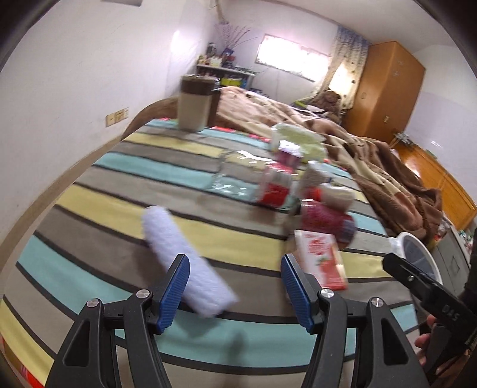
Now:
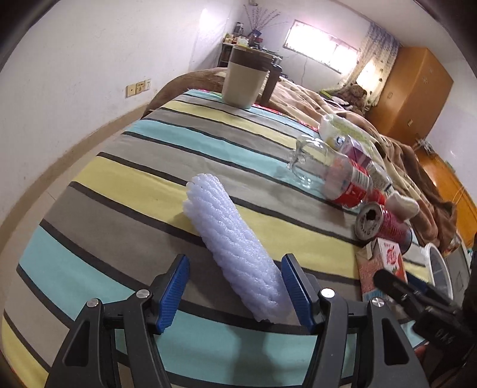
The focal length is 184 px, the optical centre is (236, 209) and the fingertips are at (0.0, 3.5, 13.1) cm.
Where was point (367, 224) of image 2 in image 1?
[294, 220]
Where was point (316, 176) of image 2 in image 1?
[244, 182]
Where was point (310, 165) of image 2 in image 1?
[236, 173]
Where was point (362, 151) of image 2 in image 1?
[292, 152]
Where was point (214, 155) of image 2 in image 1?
[156, 177]
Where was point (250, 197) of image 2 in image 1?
[177, 206]
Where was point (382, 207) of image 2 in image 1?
[307, 201]
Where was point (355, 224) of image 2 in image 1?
[287, 221]
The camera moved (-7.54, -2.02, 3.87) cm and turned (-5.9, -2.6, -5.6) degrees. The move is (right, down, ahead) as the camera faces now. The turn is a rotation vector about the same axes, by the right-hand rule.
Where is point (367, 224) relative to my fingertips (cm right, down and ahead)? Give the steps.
Match in image 1: (294, 220)
Lens distortion: too large to triangulate
Estimated depth ≈ 17.9 cm
Right of the camera ≈ 15.6 cm
Down from the camera ≈ 1.9 cm
From the fingertips = (right, down, depth) − fingertips = (15.6, 1.9, 17.9) − (0.0, 3.5, 13.1) = (15.6, -1.6, 4.8) cm
Between the fingers? no
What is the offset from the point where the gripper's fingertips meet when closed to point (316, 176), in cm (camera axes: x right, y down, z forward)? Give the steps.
Match in image 1: (244, 182)
Lens distortion: too large to triangulate
Estimated depth ≈ 19.5 cm
Right of the camera ≈ 9.2 cm
Down from the camera ≈ -3.8 cm
From the fingertips = (right, down, depth) − fingertips = (9.2, -3.8, 19.5) − (0.0, 3.5, 13.1) = (9.2, -7.3, 6.4) cm
Between the fingers? no
